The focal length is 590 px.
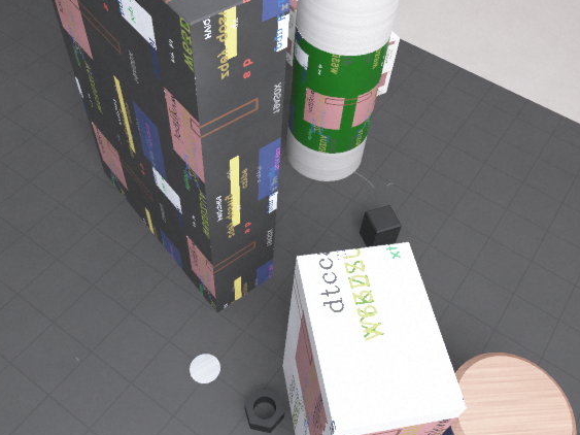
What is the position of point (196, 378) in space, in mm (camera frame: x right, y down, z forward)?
(-70, 121, 443)

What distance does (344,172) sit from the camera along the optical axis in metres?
0.560

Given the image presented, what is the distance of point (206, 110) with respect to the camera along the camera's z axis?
11.74 inches

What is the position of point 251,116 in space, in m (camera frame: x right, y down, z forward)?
(-0.021, -0.056, 0.327)

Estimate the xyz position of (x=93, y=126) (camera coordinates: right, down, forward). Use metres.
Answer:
(-0.164, -0.076, 0.494)

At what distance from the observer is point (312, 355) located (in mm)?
308

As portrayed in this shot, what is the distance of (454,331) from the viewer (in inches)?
18.88

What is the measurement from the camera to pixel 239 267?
446 mm

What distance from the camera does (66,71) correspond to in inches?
24.81

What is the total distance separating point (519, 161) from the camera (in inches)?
23.37

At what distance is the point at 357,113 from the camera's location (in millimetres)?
497

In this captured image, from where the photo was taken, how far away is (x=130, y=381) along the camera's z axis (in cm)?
44.1
